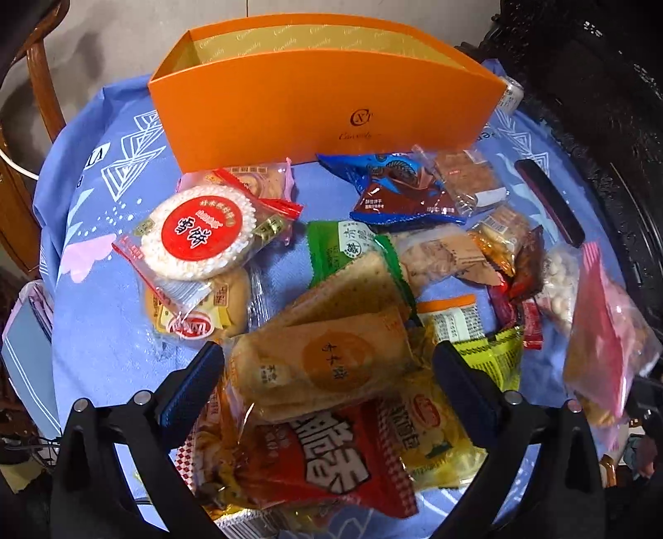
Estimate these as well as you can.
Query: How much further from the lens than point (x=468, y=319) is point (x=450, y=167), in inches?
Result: Looks like 2.2 in.
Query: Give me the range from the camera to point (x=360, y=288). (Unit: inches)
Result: Depth: 5.3 in.
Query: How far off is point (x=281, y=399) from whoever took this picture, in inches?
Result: I'd say 3.8 in.
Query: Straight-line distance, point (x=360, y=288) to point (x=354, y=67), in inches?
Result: Roughly 6.3 in.
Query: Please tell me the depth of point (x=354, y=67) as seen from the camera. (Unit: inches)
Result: That's 5.6 in.
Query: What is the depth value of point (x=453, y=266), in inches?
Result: Its depth is about 6.4 in.
